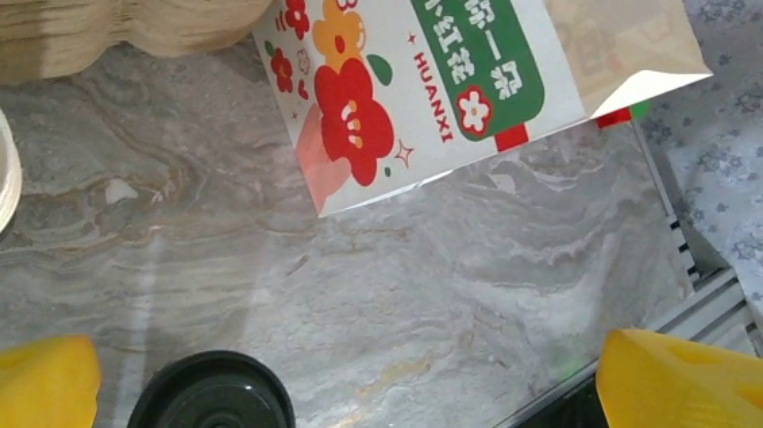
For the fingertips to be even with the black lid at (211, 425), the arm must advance 4.5 inches.
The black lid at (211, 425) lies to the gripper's left.
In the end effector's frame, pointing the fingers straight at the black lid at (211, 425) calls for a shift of 2.6 inches left and 6.4 inches down.
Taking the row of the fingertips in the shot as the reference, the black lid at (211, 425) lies below it.
